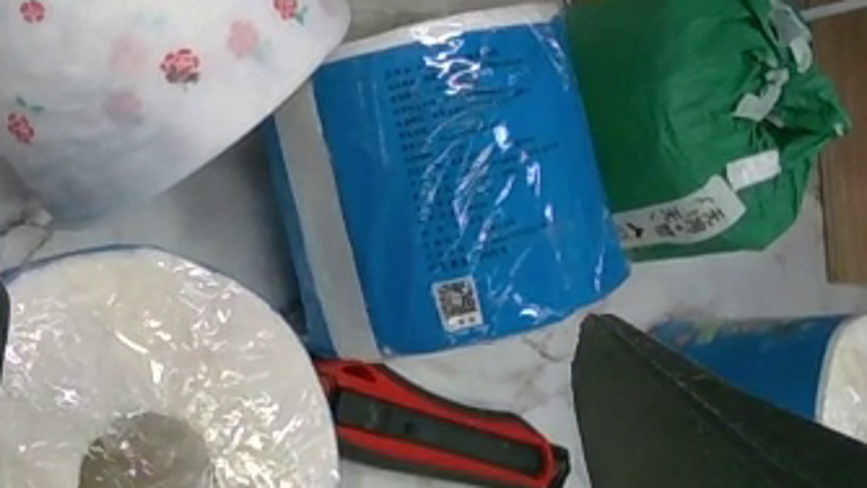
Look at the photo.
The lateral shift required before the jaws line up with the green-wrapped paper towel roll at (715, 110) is 14.5 cm to the right.
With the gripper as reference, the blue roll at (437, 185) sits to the right.
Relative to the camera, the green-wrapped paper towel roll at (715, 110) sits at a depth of 35.7 cm.
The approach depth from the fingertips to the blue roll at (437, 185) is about 12.4 cm.
